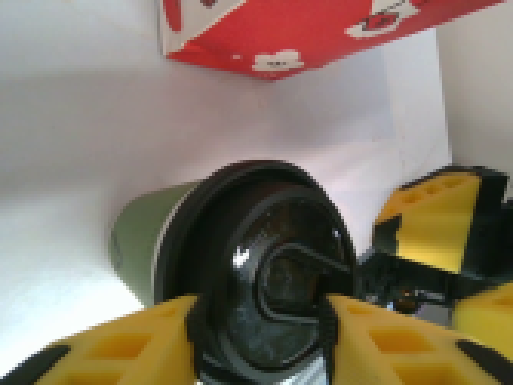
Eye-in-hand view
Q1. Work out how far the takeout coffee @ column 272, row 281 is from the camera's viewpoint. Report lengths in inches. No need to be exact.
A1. Measured from the camera, the takeout coffee @ column 272, row 281 is 4 in away.

